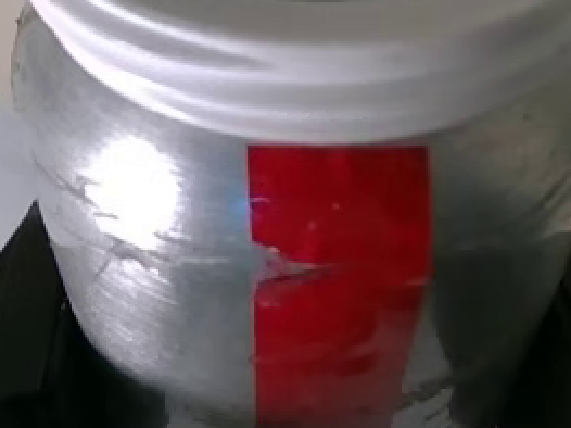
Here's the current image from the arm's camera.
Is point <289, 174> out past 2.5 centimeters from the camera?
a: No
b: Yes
b
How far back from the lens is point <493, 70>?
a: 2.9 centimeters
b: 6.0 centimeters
b
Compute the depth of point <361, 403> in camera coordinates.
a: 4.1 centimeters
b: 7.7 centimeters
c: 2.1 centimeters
b
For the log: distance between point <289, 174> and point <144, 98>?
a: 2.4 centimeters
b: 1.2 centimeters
b
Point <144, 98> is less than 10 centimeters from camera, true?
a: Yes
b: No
a
